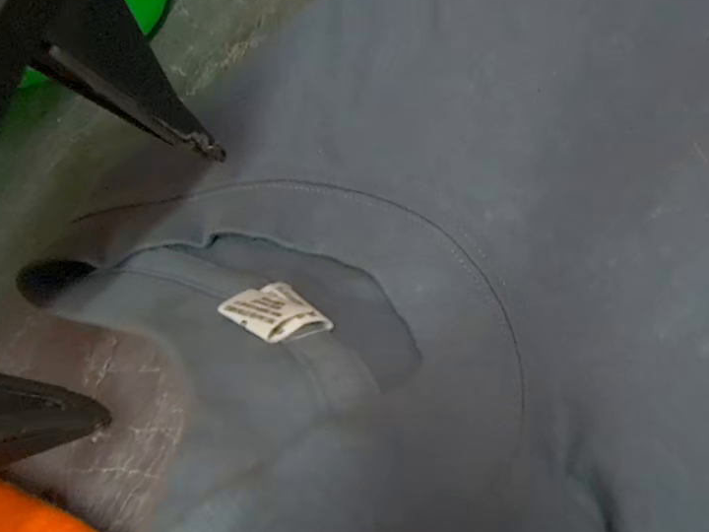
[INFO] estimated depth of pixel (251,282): 22.8cm
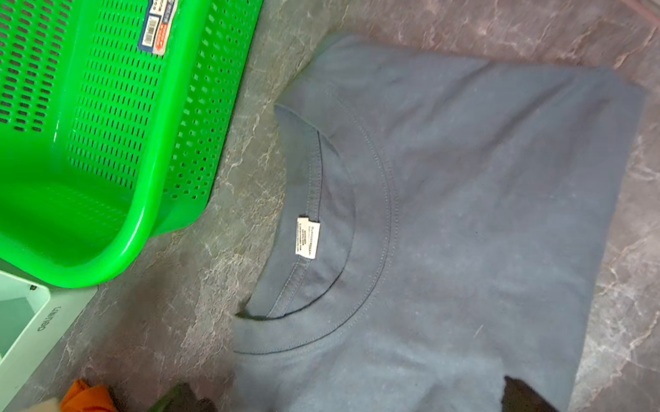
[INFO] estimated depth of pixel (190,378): 28.0cm
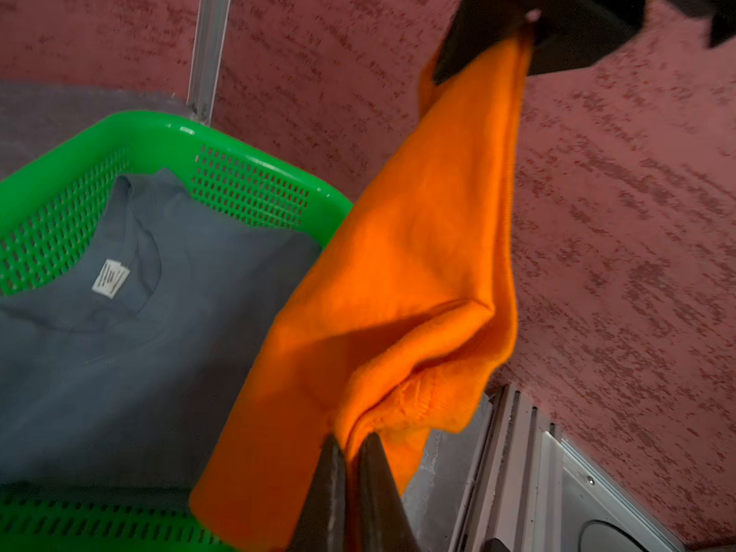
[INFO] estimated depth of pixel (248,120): 57.1cm
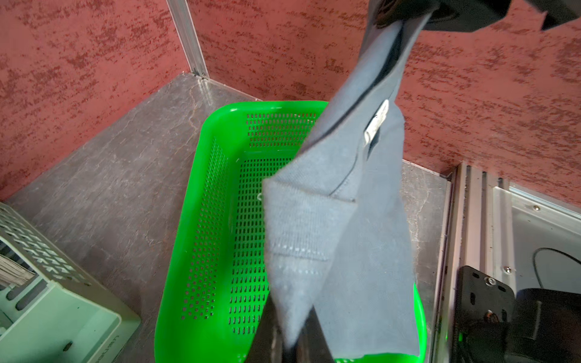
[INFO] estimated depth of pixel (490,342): 22.1cm
